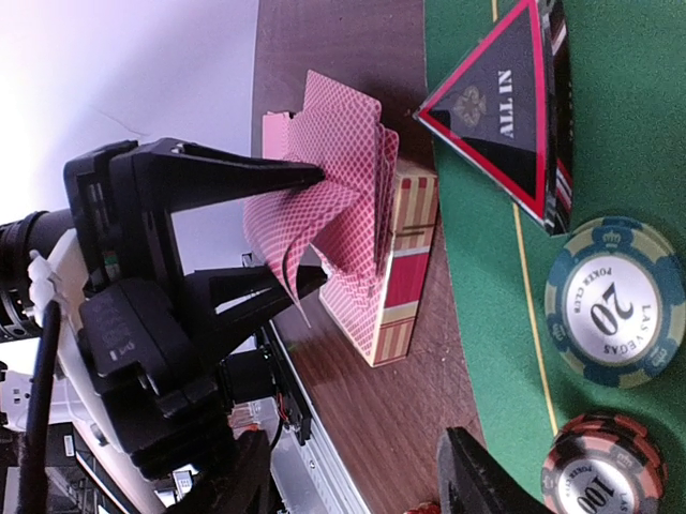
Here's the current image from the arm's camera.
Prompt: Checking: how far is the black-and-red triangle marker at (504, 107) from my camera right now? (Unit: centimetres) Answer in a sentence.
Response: The black-and-red triangle marker at (504, 107) sits 8.6 centimetres from the camera.

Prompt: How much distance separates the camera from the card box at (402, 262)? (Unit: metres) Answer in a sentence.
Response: From the lens, the card box at (402, 262) is about 0.143 metres away.

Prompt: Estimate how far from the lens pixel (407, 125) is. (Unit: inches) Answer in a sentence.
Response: Pixel (407, 125) appears at a camera distance of 5.8 inches.

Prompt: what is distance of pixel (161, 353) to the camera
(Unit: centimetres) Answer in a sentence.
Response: Pixel (161, 353) appears at a camera distance of 6.1 centimetres.

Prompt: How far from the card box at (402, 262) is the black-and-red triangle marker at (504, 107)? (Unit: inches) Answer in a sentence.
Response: The 3D distance between the black-and-red triangle marker at (504, 107) and the card box at (402, 262) comes to 2.9 inches.

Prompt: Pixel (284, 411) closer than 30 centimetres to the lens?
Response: no

